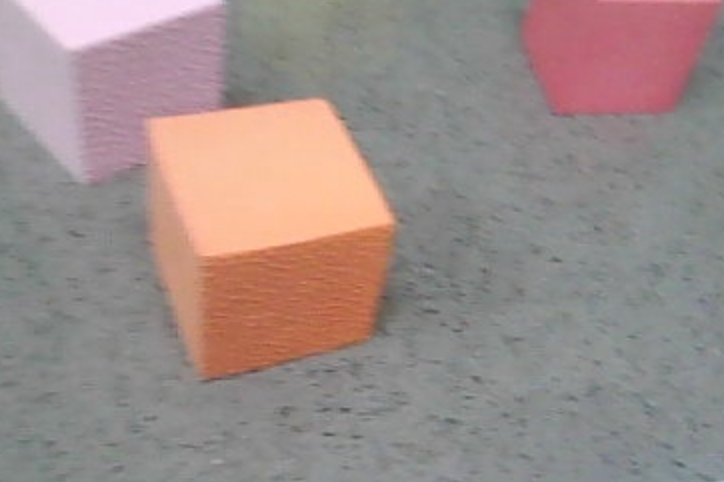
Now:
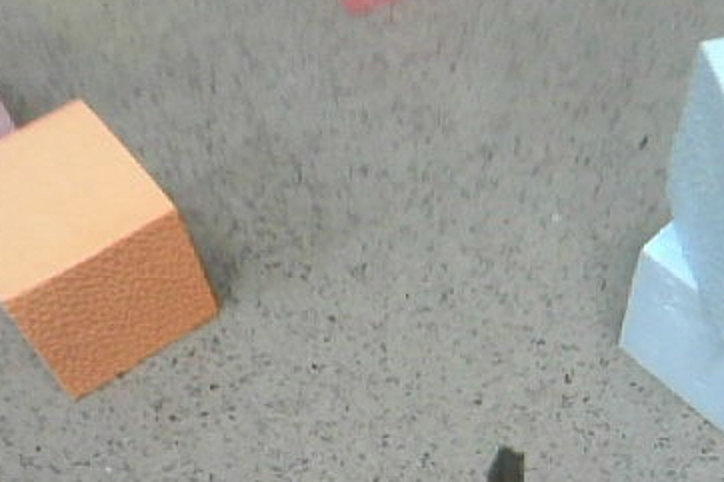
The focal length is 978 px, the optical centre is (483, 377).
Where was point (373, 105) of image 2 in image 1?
[556, 196]
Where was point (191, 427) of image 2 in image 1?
[311, 443]
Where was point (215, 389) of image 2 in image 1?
[345, 412]
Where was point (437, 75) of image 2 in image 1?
[623, 188]
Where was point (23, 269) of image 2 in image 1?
[230, 231]
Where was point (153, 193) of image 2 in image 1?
[375, 202]
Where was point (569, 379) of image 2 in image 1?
out of view
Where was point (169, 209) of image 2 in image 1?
[386, 221]
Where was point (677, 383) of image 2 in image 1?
out of view
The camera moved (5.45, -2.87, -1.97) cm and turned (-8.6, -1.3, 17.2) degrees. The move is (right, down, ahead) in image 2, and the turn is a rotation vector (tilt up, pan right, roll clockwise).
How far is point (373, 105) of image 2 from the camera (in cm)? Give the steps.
In image 1: (556, 196)
Lens distortion: small
Corrected for the turn = (556, 196) rotated by (8.6, 1.3, -17.2) degrees = (500, 23)
Disparity in x = 500 - 373 = 127 px
Pixels from centre = 500 - 483 = 17 px
Depth = (focal length * move right - pixels from centre * move ahead) / disparity = (978 * 5.45 - 17 * (-1.97)) / 127 = (5330.1 - (-33.49)) / 127 = 5363.59 / 127 = 42.2 cm
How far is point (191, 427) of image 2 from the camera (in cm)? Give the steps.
In image 1: (311, 443)
Lens distortion: small
Corrected for the turn = (311, 443) rotated by (8.6, 1.3, -17.2) degrees = (339, 343)
Disparity in x = 339 - 191 = 148 px
Pixels from centre = 339 - 483 = -144 px
Depth = (focal length * move right - pixels from centre * move ahead) / disparity = (978 * 5.45 - (-144) * (-1.97)) / 148 = (5330.1 - 283.68) / 148 = 5046.42 / 148 = 34.1 cm
